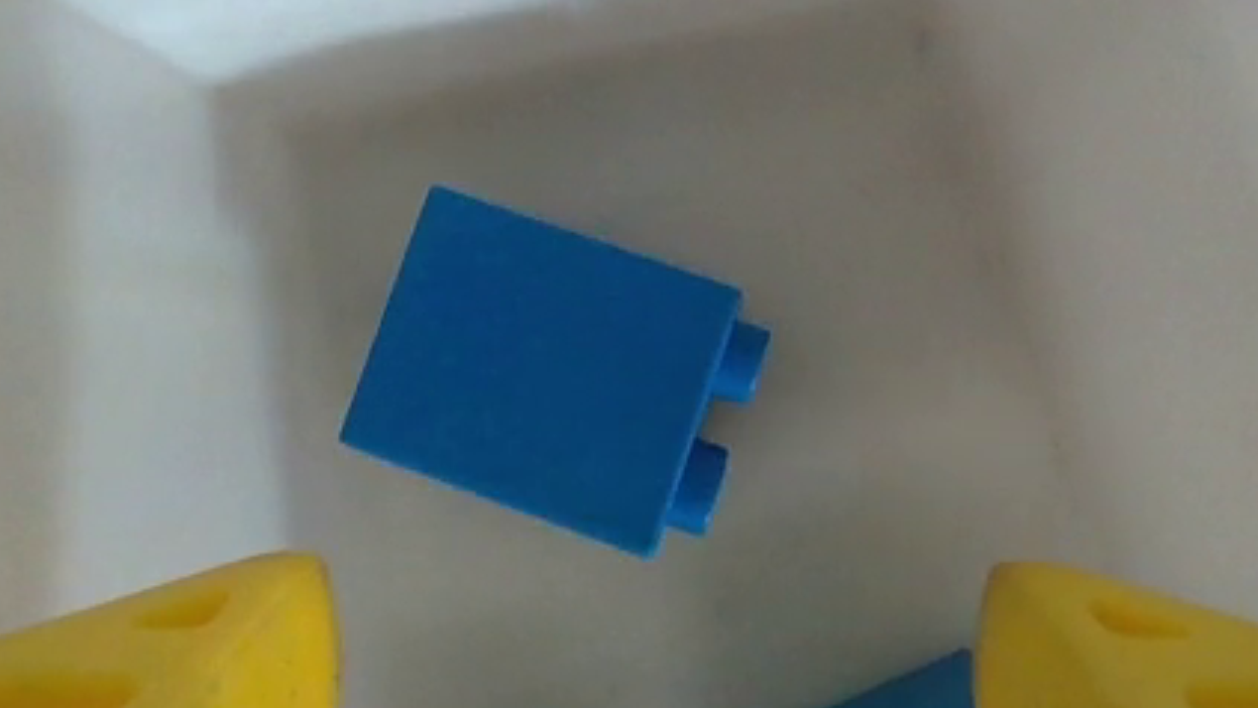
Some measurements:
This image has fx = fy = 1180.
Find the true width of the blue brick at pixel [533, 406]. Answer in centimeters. That'd be about 3.9 centimeters.
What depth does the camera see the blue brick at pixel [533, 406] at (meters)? 0.132 meters, roughly.
